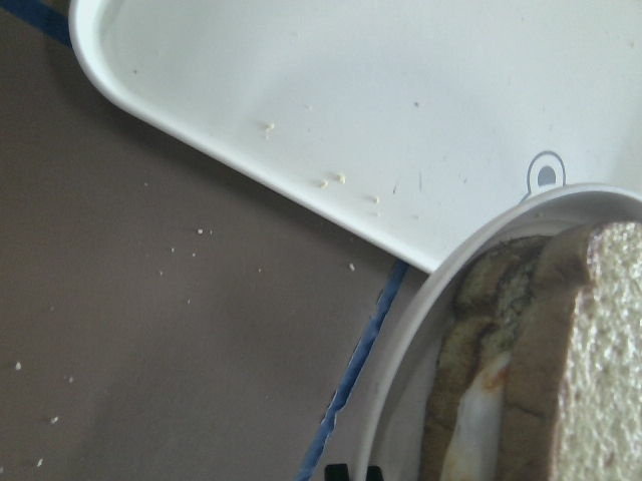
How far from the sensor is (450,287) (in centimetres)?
17.6

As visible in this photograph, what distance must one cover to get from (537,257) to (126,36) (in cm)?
18.3

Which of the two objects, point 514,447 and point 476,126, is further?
point 476,126

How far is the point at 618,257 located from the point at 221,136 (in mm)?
165

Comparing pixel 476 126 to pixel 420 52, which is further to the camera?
pixel 476 126

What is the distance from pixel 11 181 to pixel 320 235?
139 millimetres

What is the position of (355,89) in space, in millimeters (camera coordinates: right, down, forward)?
(18, -80, 243)

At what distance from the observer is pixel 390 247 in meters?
0.256

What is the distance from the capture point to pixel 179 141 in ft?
0.691

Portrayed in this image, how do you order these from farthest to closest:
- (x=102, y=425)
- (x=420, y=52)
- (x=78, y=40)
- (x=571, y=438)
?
1. (x=420, y=52)
2. (x=102, y=425)
3. (x=78, y=40)
4. (x=571, y=438)

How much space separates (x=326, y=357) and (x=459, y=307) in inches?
4.18

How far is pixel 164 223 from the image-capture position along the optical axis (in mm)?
212

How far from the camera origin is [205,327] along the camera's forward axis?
0.225 metres

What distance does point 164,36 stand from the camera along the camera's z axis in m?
0.202

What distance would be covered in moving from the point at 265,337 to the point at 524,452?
140mm

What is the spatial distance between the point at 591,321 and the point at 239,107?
0.167m

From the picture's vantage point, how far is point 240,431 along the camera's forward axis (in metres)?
0.238

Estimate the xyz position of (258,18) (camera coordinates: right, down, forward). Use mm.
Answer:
(-30, -105, 218)

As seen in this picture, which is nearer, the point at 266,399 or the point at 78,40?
the point at 78,40

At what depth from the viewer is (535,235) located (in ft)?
0.606

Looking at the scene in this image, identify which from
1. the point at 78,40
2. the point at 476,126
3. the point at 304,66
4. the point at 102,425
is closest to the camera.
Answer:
the point at 78,40

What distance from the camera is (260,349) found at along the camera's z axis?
0.781 ft

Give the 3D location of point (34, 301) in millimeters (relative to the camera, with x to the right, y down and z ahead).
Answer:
(-119, 24, 194)
